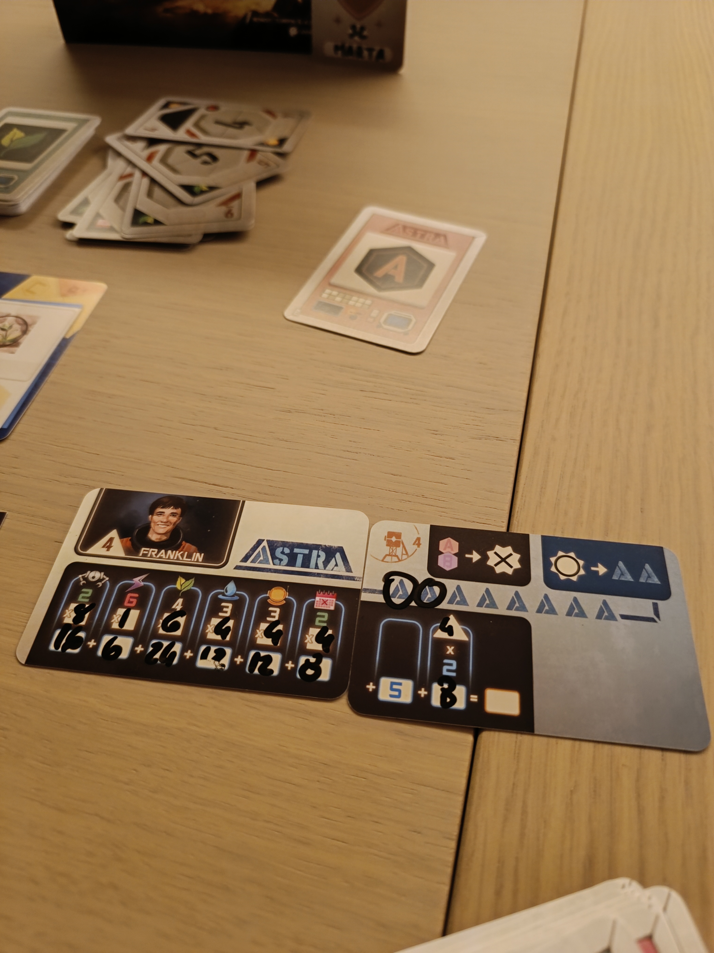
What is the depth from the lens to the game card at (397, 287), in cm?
29.4
